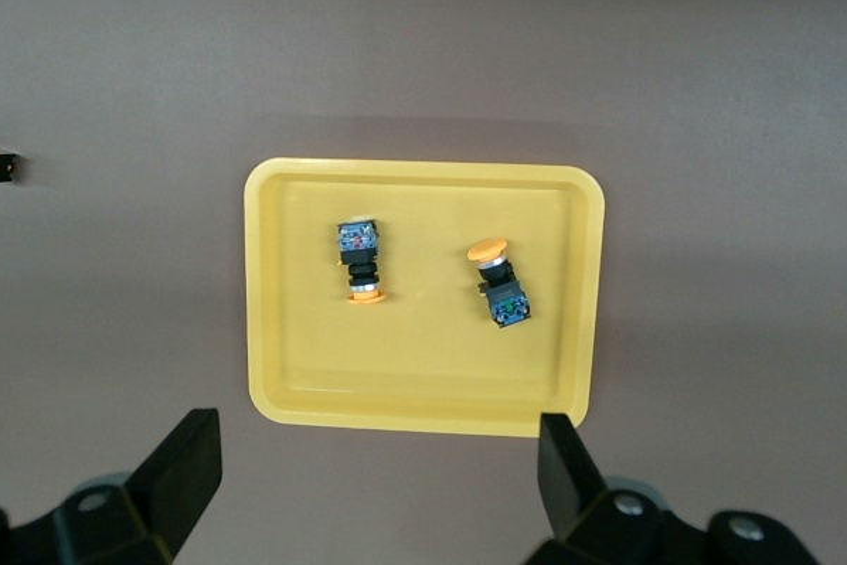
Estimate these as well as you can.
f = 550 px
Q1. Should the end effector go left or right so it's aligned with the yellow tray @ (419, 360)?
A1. right

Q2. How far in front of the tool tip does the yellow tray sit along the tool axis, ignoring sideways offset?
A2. roughly 382 millimeters

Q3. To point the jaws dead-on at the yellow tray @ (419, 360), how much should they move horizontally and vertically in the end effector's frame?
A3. 13 millimeters to the right; 120 millimeters down

